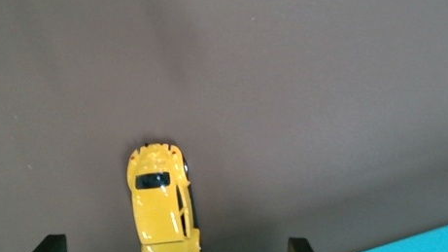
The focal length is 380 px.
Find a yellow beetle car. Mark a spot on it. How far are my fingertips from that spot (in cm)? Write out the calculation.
Where the fingertips would meet: pixel (180, 245), depth ~ 16.4 cm
Yellow beetle car: pixel (169, 235), depth ~ 28.0 cm
Ahead = object depth - fingertip depth = 28.0 - 16.4 = 11.6 cm
Right of the fingertips ~ -1.6 cm
Down from the fingertips ~ 3.5 cm
Total distance = sqrt(ahead**2 + right**2 + down**2) = sqrt(11.6**2 + (-1.6)**2 + 3.5**2) = 12.2 cm
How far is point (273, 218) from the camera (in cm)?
30.8
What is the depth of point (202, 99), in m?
0.29
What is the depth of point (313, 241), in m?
0.31
